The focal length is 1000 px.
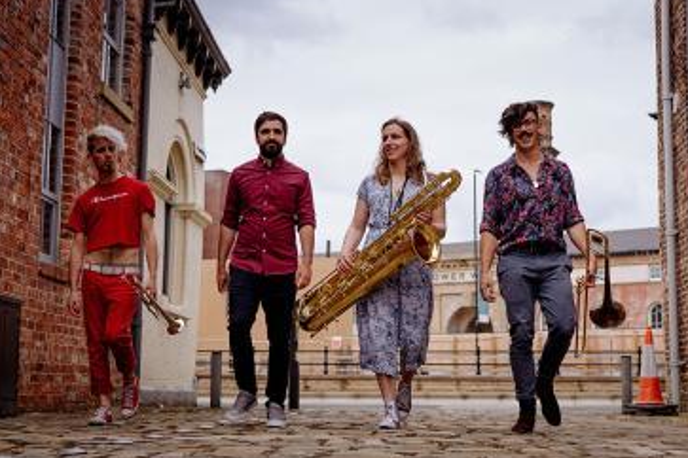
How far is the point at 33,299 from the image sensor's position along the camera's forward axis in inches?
334

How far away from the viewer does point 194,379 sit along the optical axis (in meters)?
14.6

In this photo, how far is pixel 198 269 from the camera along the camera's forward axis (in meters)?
15.0

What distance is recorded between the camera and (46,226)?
9350mm

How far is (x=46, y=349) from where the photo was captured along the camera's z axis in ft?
28.8

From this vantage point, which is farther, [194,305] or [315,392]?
[315,392]

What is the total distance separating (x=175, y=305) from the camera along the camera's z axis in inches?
560

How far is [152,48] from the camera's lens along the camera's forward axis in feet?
40.4

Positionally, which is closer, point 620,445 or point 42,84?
point 620,445

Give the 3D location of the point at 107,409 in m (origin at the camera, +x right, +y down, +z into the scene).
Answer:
(-1.48, 1.13, 6.26)

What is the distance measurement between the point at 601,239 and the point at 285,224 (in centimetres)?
520

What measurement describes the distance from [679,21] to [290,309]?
918 cm

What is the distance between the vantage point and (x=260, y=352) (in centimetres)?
2924

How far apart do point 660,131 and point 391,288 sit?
8873 millimetres

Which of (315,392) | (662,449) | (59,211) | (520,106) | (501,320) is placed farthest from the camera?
(501,320)

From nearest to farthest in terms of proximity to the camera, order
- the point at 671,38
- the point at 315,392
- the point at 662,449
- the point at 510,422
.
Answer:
the point at 662,449, the point at 510,422, the point at 671,38, the point at 315,392

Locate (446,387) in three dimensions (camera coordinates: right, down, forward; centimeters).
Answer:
(224, 347, 2168)

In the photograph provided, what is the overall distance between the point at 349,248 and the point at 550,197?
1.25 m

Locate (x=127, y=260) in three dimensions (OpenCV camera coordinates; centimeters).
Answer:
(-136, 20, 633)

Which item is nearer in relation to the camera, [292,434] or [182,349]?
[292,434]

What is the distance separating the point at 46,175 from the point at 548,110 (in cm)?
3390

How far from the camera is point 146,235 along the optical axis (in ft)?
21.0

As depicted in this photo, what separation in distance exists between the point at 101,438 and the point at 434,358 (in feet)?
82.9
